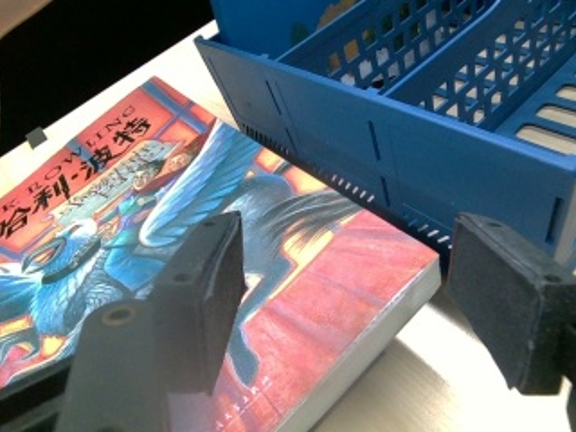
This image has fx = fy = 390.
Point (173,170) is at a depth of 0.214 meters.
The camera is separated from point (54,321) by 0.174 meters.
The distance separating point (173,170) and point (166,130) is roughly 0.040 meters.
From the lens, point (166,130) is about 0.241 meters away.
As for point (355,180) and point (252,107), the farther away is point (252,107).
